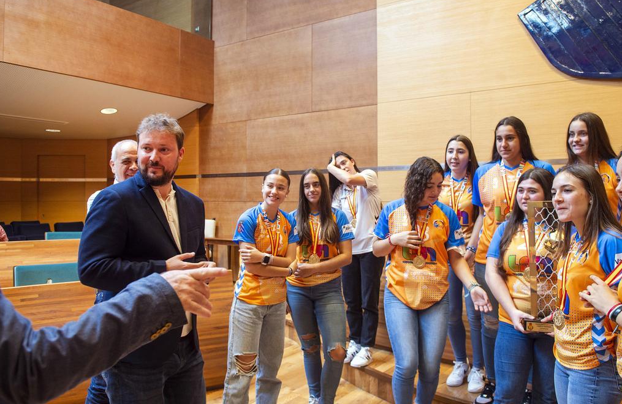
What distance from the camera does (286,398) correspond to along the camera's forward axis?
327 cm

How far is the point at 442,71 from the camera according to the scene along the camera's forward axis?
168 inches

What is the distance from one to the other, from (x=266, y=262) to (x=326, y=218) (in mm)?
595

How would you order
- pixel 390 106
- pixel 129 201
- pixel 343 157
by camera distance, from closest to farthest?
pixel 129 201 → pixel 343 157 → pixel 390 106

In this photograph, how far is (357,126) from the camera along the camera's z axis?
16.2ft

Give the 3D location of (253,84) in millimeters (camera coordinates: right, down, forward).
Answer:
(-772, -1588, 5944)

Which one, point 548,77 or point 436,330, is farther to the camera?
point 548,77

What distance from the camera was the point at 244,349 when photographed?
2444mm

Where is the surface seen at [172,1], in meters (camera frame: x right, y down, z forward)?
(-1.93, -2.80, 6.18)

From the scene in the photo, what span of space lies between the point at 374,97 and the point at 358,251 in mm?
2005

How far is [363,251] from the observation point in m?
3.53

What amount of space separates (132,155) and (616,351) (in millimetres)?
2491

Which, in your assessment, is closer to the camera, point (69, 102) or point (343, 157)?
point (343, 157)

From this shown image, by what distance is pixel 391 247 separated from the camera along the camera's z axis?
2.48 m

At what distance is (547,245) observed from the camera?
1.89 meters

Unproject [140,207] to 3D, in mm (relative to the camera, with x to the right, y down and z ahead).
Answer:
(-632, 21, 1658)

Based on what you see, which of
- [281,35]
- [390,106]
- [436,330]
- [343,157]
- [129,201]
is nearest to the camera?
[129,201]

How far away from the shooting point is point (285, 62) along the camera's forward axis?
18.3 feet

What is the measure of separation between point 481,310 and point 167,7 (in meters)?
5.83

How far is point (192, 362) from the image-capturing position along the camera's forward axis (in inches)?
70.4

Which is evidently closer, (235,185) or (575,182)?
(575,182)

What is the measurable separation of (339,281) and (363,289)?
2.58 ft

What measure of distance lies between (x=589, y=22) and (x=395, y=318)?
296cm
